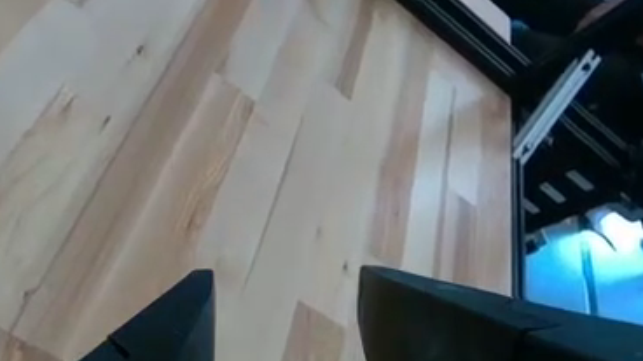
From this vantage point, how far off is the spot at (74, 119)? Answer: 35.7 centimetres
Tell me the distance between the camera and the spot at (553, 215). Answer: 91.9 centimetres
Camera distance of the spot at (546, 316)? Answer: 7.1 centimetres
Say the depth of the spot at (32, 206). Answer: 31.3 centimetres
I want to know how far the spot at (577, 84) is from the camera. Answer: 73.0 centimetres
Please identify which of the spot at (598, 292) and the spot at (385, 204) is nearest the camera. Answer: The spot at (385, 204)
